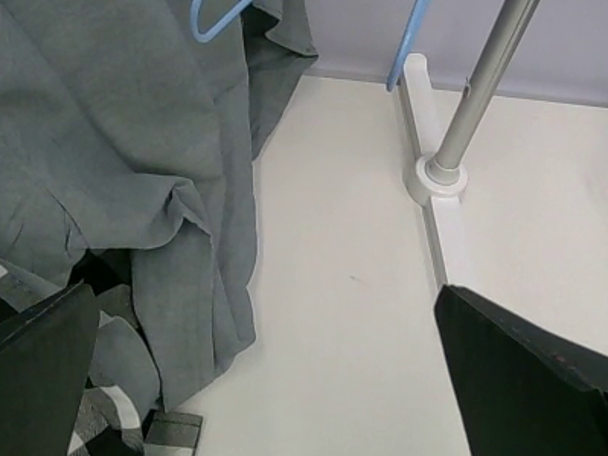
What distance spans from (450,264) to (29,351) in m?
0.49

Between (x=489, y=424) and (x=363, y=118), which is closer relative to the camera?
(x=489, y=424)

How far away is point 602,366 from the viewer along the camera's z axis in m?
0.10

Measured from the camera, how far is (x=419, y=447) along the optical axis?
0.48 m

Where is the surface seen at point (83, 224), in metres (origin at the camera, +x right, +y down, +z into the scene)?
(-0.129, -0.002, 0.341)

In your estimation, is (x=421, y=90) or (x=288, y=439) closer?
(x=288, y=439)

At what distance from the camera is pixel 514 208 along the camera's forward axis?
0.64 meters

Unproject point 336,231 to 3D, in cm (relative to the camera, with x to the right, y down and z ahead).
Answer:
(3.1, 0.3, 58.7)

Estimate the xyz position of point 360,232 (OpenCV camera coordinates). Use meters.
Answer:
(0.055, 0.005, 0.590)

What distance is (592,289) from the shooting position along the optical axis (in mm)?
590

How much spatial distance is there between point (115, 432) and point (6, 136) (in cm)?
19.8

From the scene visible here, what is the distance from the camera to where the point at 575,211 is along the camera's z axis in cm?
64.5

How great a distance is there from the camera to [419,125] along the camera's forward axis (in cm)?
65.7

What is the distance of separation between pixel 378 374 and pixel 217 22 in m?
0.32

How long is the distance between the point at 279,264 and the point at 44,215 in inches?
10.37

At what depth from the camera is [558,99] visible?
2.500 feet

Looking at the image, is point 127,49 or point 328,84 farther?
point 328,84

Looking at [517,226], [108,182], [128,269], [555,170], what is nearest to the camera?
[108,182]

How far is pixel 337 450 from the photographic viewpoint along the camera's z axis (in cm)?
46.5

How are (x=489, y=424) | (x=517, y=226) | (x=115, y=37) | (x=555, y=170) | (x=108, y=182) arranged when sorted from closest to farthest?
1. (x=489, y=424)
2. (x=115, y=37)
3. (x=108, y=182)
4. (x=517, y=226)
5. (x=555, y=170)

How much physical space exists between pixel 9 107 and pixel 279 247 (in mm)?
306

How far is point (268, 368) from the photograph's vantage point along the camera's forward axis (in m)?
0.49

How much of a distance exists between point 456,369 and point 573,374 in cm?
5.2
